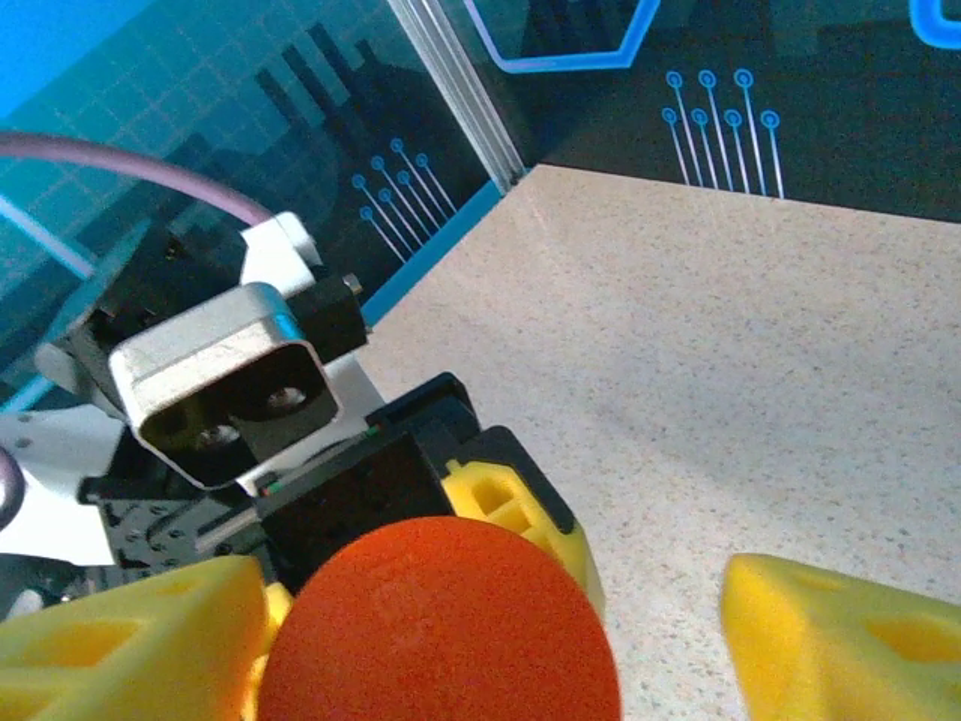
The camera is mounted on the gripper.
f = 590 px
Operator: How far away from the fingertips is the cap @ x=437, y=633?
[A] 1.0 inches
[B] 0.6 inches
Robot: B
